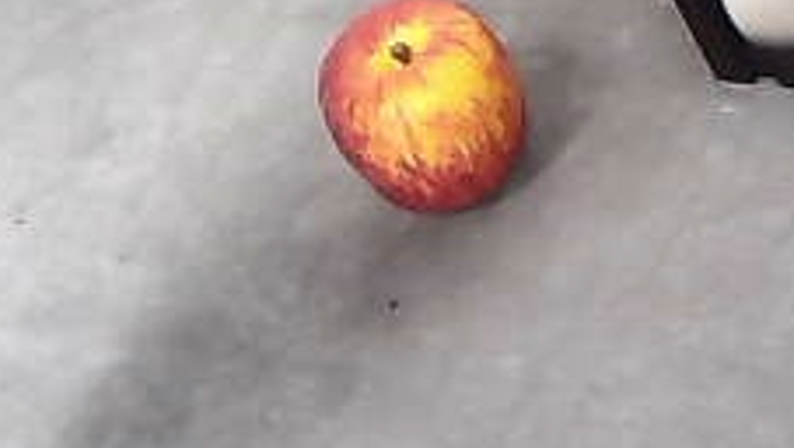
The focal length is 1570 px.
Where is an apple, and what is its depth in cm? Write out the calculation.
Position in the image: (421, 78)
Edge pixels: (349, 24), (505, 180)
Size in pixels = √((505 − 349)² + (180 − 24)²) = 221 px
Actual size ≈ 7.9 cm
Distance = focal length × actual size / size in pixels = 1570 × 7.9 / 221 = 56.1 cm
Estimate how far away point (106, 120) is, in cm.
70.6
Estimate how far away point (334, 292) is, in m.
0.597
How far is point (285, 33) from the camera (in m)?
0.689
